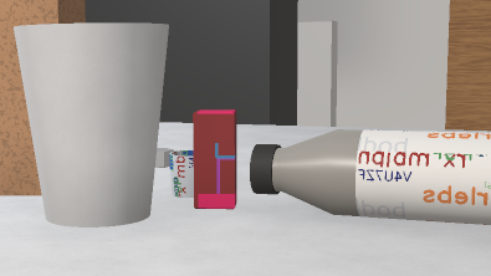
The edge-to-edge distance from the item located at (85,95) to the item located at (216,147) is 21 millimetres.
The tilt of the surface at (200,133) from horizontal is 90°.
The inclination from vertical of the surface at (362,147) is 45°.
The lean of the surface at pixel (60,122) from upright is 7°.
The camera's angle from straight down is 84°.
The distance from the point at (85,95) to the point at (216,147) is 96 millimetres.
